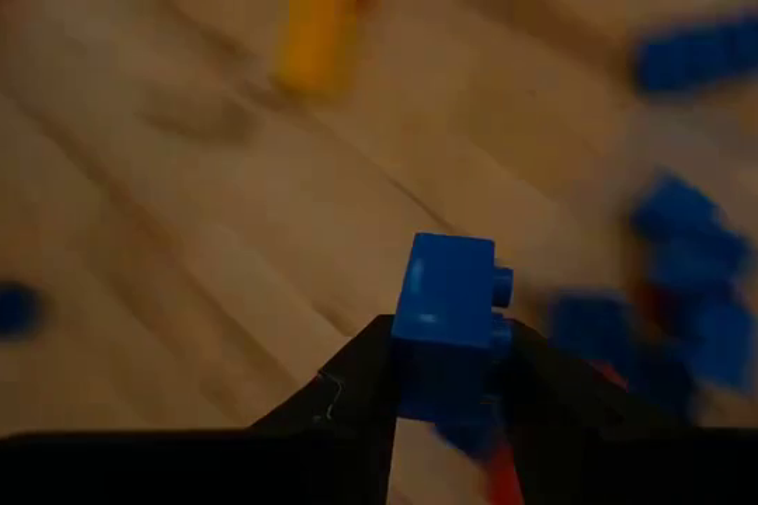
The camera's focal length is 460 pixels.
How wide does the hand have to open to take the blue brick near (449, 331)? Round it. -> 2 centimetres
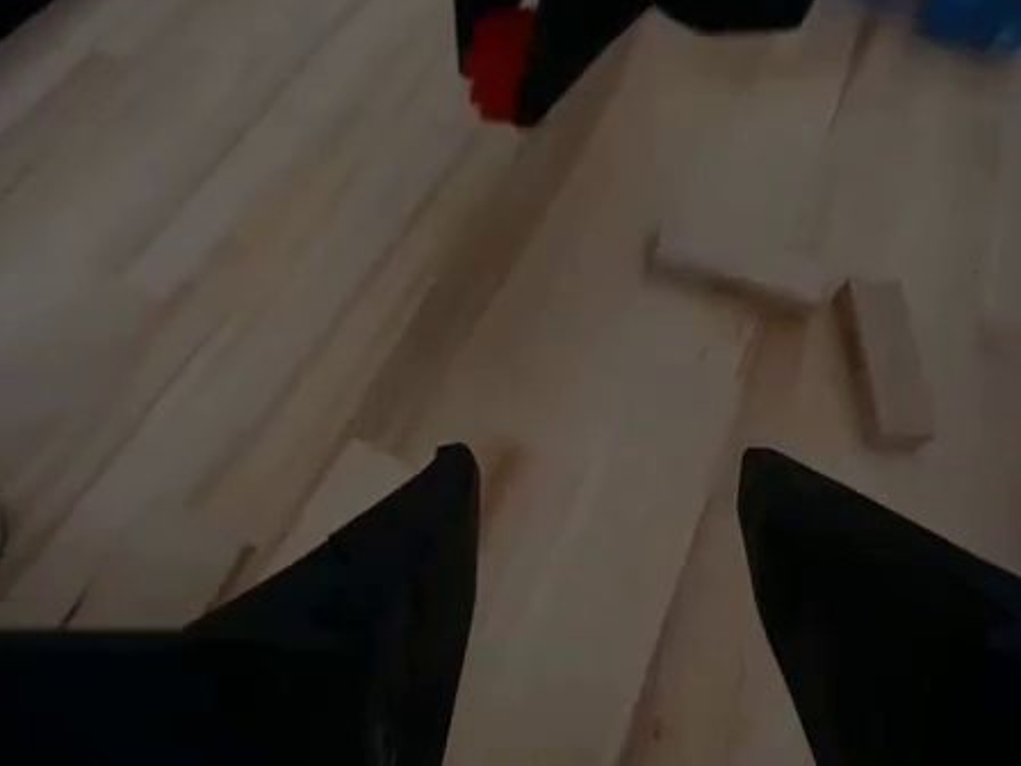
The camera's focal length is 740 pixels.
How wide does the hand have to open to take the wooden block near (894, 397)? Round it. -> 3 centimetres
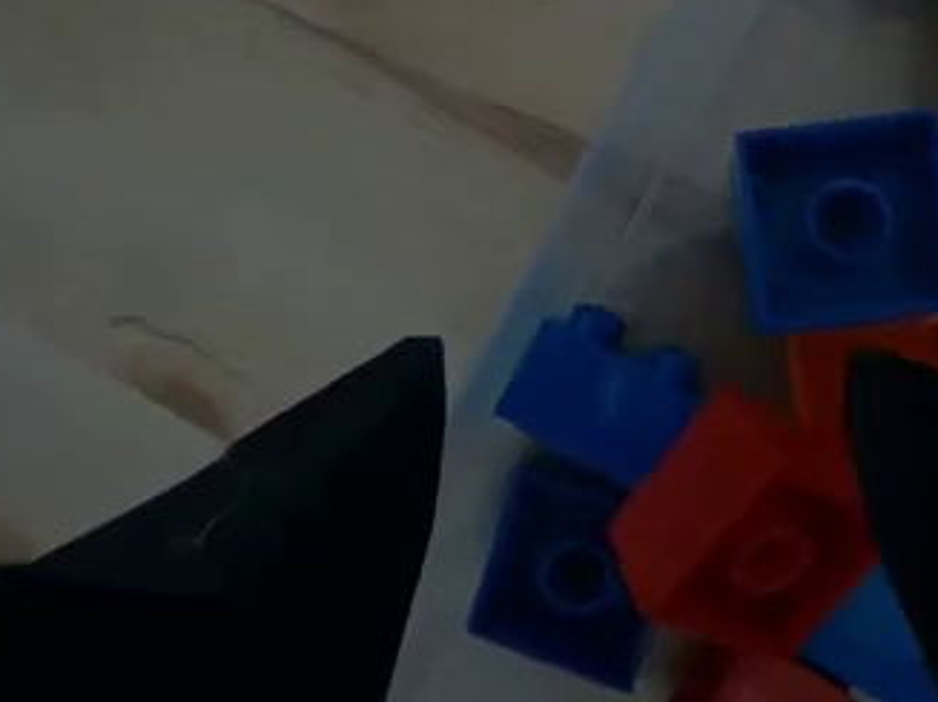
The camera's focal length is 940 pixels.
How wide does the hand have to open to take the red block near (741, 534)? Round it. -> 3 centimetres
